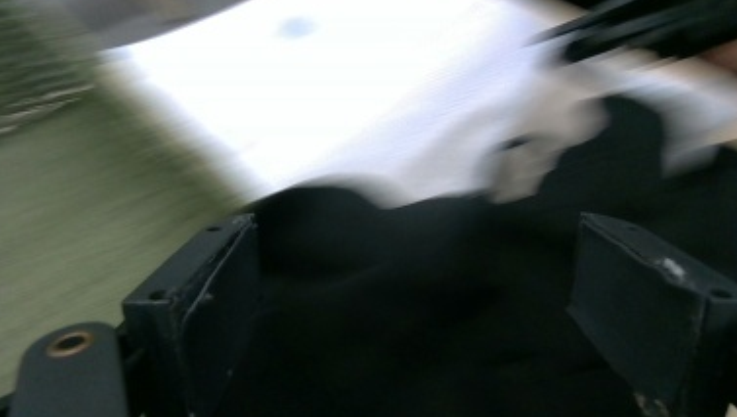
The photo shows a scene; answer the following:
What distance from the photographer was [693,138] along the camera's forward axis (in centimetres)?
38.6

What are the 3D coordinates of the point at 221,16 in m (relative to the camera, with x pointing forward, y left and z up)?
(0.483, 0.165, 0.217)

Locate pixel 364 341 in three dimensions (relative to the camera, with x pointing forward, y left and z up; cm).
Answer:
(25.0, 0.2, -7.8)

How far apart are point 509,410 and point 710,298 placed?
0.208 metres

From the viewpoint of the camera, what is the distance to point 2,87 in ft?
1.235

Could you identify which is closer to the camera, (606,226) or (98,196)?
(606,226)

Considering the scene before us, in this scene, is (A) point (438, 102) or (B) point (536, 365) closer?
(B) point (536, 365)

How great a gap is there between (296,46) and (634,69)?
0.368m

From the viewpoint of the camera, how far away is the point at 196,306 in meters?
0.070

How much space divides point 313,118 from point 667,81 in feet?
1.238

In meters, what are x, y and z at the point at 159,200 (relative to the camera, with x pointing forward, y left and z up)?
(0.332, 0.161, 0.006)

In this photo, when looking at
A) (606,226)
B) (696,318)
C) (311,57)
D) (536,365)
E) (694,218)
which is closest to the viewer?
(696,318)

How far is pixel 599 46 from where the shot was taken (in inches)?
11.64

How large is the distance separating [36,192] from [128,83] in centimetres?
13.4

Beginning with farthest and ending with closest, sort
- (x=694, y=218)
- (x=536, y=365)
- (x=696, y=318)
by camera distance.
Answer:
(x=694, y=218) > (x=536, y=365) > (x=696, y=318)

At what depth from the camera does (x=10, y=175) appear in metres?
0.343

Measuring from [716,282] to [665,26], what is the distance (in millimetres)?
267

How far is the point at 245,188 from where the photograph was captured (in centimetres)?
34.2

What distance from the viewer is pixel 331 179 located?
0.350m

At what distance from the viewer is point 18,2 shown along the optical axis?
39.3 cm

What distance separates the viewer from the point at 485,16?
50.3cm

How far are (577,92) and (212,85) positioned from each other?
1.194 feet

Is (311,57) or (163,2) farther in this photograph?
(163,2)
